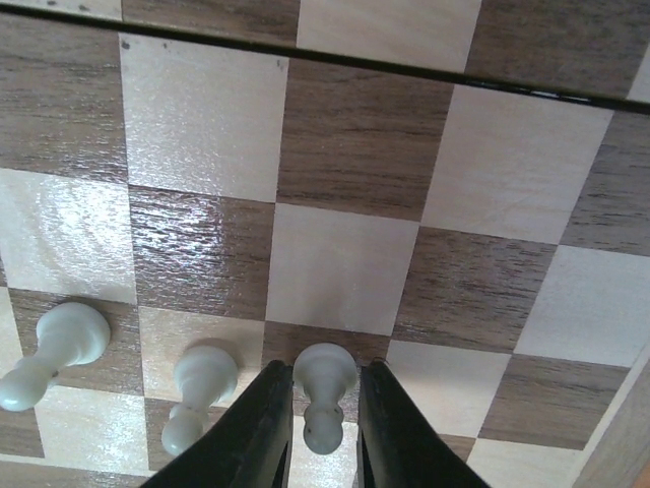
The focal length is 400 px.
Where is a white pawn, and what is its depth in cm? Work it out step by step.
Pixel: (323, 368)
Edges: (320, 343), (337, 447)
Size in pixels = √((337 − 320)² + (447 − 343)²) = 105 px
Real size ≈ 2.4 cm
Depth = focal length × real size ÷ size in pixels = 400 × 2.4 ÷ 105 = 9.1 cm
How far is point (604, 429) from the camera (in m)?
0.108
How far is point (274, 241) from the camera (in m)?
0.087
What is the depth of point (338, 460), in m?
0.115
